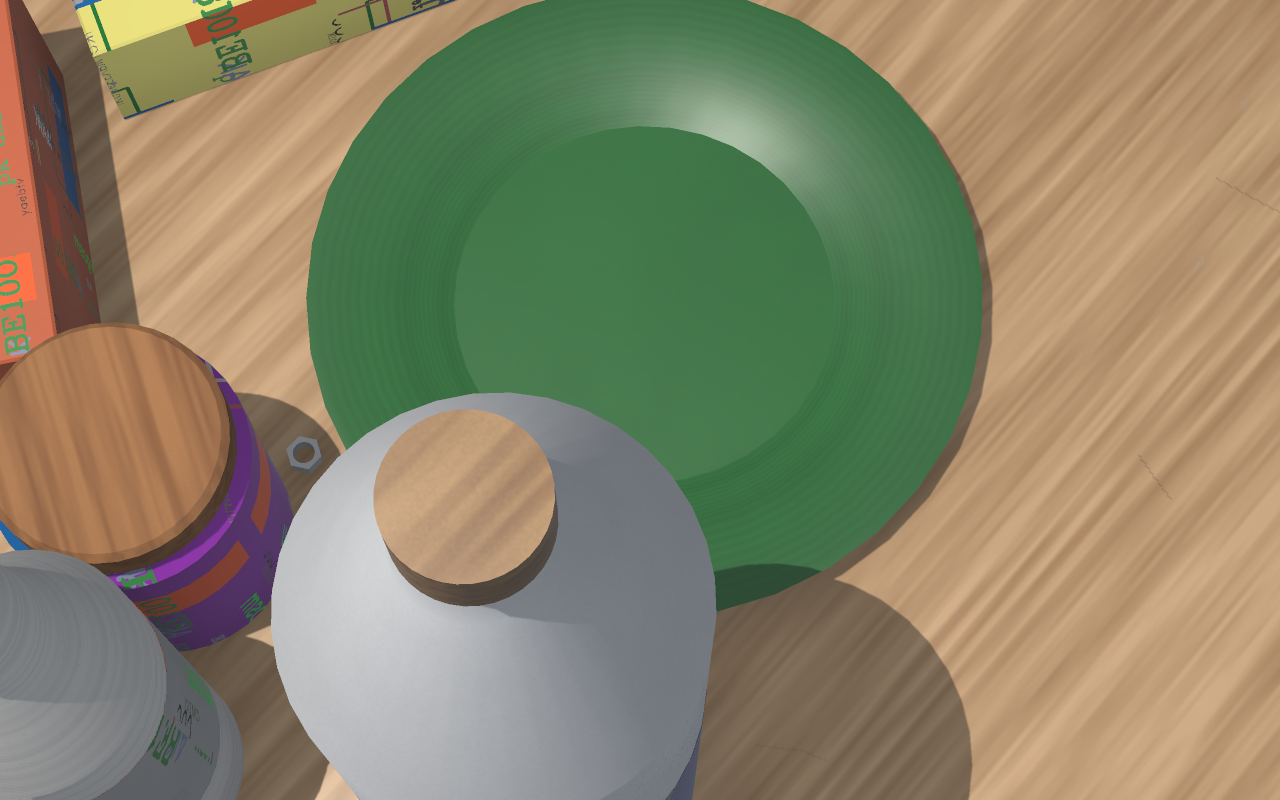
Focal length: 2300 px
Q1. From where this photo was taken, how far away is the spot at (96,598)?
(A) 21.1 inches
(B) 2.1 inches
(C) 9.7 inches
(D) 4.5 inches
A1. A

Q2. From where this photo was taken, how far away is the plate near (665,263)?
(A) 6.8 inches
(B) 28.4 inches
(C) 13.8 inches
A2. B

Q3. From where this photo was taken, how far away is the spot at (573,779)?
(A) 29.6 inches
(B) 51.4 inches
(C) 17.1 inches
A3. C

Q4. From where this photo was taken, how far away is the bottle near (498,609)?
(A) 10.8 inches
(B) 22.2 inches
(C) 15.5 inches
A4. C

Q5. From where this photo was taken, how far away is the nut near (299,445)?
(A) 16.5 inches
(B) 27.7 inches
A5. B

